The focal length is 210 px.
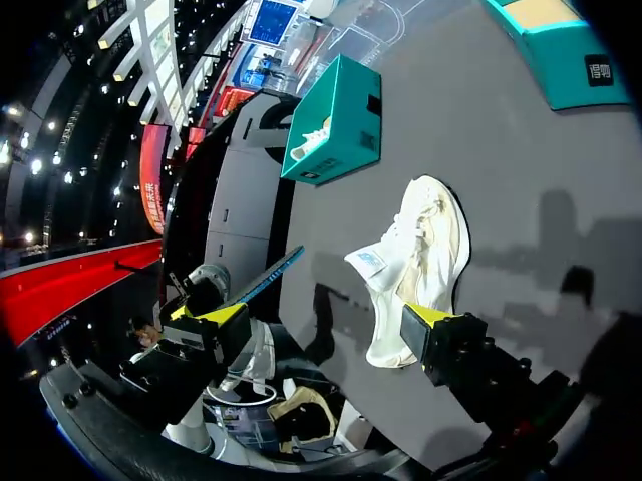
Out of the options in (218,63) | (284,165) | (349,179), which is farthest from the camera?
(218,63)

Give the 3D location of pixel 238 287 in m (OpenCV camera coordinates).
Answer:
(-1.098, 0.709, 2.449)

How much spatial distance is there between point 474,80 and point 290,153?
638 millimetres

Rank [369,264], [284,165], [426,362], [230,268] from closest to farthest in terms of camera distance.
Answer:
[426,362]
[369,264]
[284,165]
[230,268]

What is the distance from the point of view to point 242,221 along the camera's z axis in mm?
2505

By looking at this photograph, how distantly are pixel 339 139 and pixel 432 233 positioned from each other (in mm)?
280

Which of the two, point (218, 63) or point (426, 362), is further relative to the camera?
point (218, 63)

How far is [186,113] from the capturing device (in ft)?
15.988

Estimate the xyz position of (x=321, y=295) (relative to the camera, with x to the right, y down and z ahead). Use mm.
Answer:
(-13, 199, 637)

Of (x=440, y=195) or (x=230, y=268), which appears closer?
(x=440, y=195)

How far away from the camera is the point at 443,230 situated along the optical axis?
0.258 m

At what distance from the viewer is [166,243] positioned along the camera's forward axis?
2.073 m

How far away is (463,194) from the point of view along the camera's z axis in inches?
10.81

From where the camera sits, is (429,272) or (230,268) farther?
(230,268)

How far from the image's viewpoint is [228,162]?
7.890ft

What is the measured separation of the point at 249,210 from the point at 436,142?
2510mm

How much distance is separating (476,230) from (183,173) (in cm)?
285.3

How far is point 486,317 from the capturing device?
0.211 meters

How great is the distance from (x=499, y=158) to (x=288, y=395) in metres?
2.417

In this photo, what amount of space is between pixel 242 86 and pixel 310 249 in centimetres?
695.8

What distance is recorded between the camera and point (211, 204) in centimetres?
235.6

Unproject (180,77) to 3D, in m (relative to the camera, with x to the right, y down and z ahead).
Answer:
(-4.804, -5.055, 4.363)

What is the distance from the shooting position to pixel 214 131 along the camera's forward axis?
7.552ft
